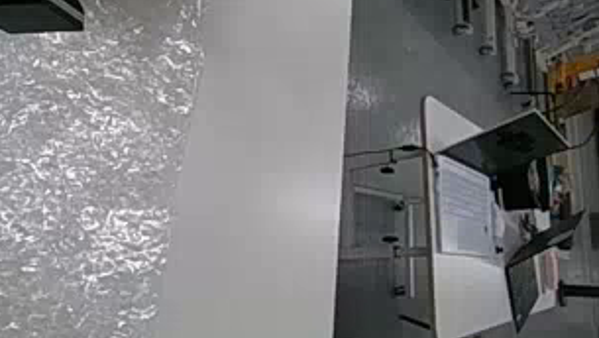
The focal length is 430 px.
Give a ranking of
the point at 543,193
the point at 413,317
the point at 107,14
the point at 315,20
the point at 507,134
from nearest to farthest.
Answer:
the point at 107,14
the point at 315,20
the point at 507,134
the point at 543,193
the point at 413,317

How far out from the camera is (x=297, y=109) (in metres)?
0.51

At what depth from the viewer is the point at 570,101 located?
12.261 feet

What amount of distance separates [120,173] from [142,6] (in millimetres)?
140

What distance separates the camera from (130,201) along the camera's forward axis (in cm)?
30.9

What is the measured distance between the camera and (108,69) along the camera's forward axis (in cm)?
30.9

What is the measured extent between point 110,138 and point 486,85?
3877 mm

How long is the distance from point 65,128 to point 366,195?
1.83 m

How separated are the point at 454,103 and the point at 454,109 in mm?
42

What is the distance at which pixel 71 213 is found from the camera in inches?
10.89

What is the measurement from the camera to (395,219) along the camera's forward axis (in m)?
2.23

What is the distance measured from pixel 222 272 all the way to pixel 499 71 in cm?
428.8

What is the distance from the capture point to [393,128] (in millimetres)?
2417

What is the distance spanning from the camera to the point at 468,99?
10.957ft

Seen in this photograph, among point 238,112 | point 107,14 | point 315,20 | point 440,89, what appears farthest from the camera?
point 440,89

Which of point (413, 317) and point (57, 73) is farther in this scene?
point (413, 317)

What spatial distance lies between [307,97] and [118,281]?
31.9 centimetres

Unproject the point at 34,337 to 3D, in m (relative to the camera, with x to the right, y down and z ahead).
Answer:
(-0.164, 0.104, 0.254)

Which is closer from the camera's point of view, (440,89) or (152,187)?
(152,187)

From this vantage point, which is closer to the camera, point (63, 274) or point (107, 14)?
point (63, 274)

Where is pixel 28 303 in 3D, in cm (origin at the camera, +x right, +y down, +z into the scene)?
(-16.6, 8.3, 25.3)

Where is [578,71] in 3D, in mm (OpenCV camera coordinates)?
(3579, -1246, 5569)

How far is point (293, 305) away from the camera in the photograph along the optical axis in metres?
0.46
